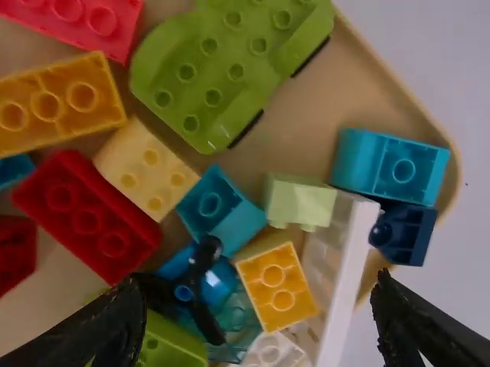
> Is it true that the pale yellow block seen at x=146, y=169 is anywhere but the right half of the image?
yes
> Would a coin placed midway between the pale yellow block seen at x=146, y=169 and the orange block seen at x=58, y=105 be on the right of the orange block seen at x=58, y=105 in the photo?
yes
> Would the NumPy slice img[:, img.shape[1] // 2:] include the orange block seen at x=58, y=105?
no
